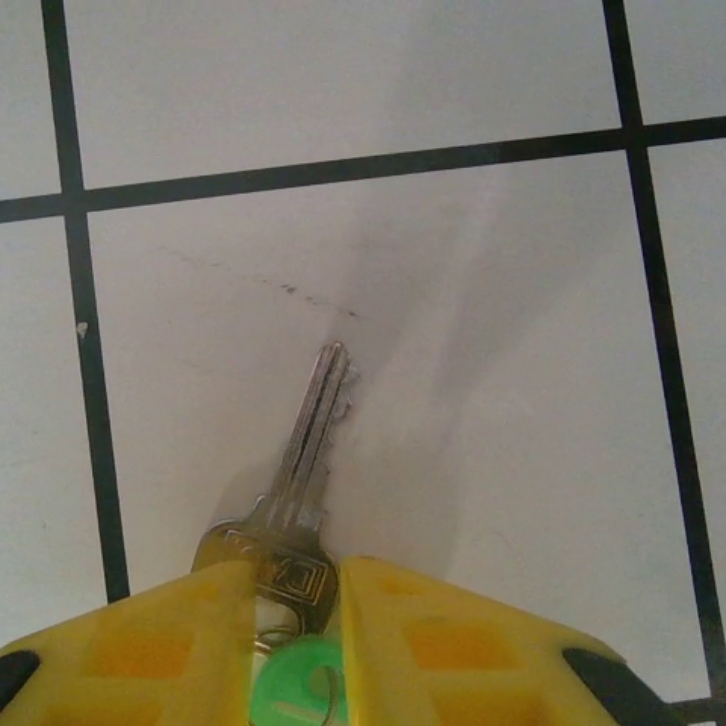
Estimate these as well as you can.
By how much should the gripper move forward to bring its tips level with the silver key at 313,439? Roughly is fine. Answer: approx. 0.02 m
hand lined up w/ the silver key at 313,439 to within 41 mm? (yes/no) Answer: yes
